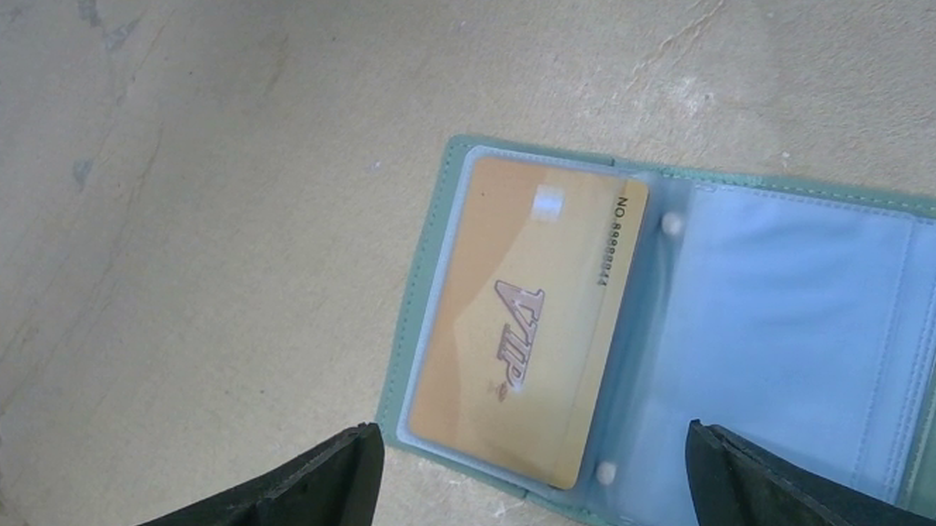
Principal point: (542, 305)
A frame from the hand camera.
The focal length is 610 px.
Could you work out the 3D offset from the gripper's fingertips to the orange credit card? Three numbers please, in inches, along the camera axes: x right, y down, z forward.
(-0.3, -0.4, 1.1)
